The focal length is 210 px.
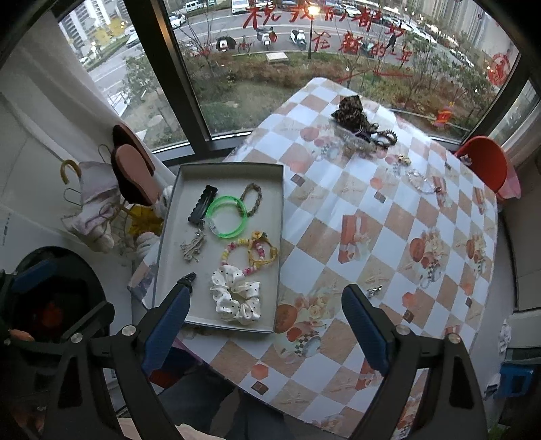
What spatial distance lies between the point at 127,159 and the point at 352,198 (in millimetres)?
569

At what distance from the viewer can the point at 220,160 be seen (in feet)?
3.220

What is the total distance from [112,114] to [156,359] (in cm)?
72.4

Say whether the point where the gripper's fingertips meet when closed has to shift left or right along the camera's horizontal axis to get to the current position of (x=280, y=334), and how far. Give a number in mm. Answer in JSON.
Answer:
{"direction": "right", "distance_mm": 26}

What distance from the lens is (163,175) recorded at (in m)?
0.803

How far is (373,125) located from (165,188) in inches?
31.03

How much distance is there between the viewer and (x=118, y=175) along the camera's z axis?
0.461m

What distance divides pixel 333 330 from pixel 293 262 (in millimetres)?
140

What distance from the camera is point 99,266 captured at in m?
0.664

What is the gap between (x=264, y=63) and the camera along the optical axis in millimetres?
563

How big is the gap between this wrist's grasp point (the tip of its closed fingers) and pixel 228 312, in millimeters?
196

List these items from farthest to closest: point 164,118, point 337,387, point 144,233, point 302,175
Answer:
1. point 164,118
2. point 144,233
3. point 302,175
4. point 337,387

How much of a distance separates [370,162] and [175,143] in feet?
3.127

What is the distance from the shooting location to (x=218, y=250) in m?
0.362

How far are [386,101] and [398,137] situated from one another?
1.423 feet

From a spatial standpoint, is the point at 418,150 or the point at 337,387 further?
the point at 418,150

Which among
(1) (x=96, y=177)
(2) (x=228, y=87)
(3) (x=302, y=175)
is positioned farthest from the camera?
(2) (x=228, y=87)

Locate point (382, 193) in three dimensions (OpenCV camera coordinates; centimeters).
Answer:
(25.0, -8.0, 38.8)

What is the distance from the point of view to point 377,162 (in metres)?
0.413

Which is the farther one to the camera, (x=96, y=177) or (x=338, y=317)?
(x=96, y=177)

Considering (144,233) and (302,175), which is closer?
(302,175)

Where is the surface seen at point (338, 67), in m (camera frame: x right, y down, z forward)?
(0.275, -0.611, 0.561)

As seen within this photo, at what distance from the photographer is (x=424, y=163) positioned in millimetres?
410

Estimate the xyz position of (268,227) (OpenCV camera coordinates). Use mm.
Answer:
(6, -6, 373)

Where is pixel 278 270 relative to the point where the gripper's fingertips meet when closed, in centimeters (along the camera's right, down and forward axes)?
(2.0, 2.5, 19.2)

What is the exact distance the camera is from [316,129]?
1.463 feet

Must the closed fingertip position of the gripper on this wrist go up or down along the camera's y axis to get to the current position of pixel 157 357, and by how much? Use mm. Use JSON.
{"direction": "down", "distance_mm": 21}
